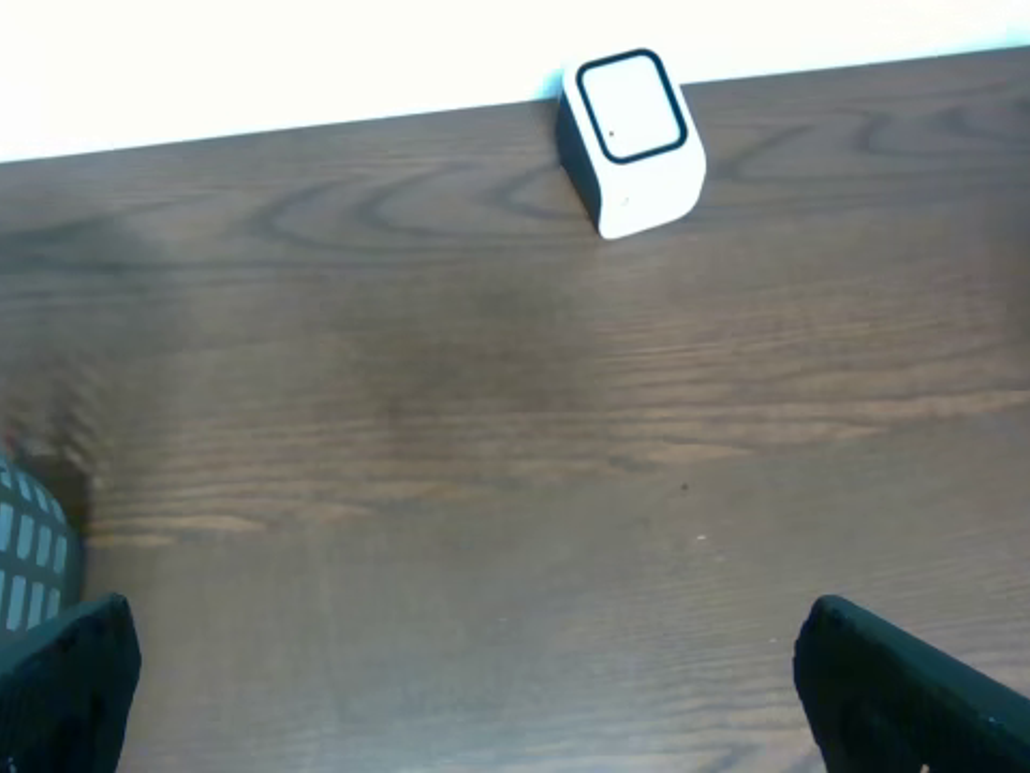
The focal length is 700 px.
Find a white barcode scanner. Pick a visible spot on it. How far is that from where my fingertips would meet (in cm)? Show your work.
Where the fingertips would meet: at (454, 634), depth ≈ 9.5 cm
White barcode scanner: at (631, 149), depth ≈ 52.4 cm
Forward = object depth − fingertip depth = 52.4 − 9.5 = 42.9 cm
Right of the fingertips ≈ 12.9 cm
Down from the fingertips ≈ -21.3 cm
Straight-line distance = √(forward² + right² + down²) = √(42.9² + 12.9² + (-21.3)²) = 49.6 cm
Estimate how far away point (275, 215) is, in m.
0.58
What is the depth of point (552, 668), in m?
0.44
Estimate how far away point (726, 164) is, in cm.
60.3
